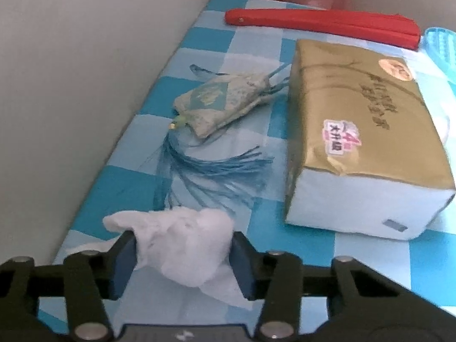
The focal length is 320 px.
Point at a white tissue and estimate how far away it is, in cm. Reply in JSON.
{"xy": [186, 243], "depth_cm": 13.7}
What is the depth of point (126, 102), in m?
0.246
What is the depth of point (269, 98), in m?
0.259
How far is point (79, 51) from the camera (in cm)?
17.1
